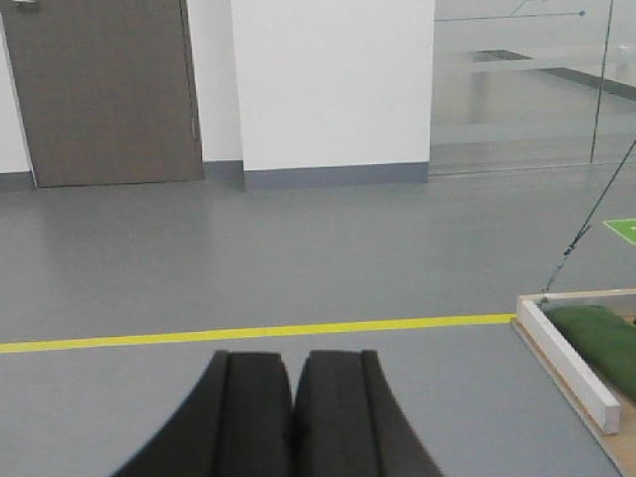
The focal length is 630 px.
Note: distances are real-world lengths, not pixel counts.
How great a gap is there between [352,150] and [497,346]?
1.569m

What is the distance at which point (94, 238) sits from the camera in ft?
8.606

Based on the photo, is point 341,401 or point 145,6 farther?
point 145,6

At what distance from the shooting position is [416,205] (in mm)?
2846

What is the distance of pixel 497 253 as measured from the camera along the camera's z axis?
234.4cm

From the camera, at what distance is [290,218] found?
2.762 meters

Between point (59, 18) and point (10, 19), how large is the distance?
0.232 m

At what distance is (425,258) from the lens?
91.10 inches

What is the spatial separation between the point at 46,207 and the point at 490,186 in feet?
7.067

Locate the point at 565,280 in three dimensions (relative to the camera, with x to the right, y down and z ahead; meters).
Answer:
(0.832, 0.141, 2.151)

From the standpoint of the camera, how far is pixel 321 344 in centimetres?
179.5

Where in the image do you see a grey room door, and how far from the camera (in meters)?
(96, 71), 3.121 meters

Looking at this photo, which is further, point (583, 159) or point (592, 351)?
point (583, 159)

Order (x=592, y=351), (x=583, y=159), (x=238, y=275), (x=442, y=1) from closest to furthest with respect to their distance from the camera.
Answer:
(x=592, y=351)
(x=238, y=275)
(x=442, y=1)
(x=583, y=159)

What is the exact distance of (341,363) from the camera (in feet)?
0.411

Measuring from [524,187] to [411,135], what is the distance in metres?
0.592

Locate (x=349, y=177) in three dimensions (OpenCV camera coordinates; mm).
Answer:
(156, -309, 3157)

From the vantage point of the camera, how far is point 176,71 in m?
3.141
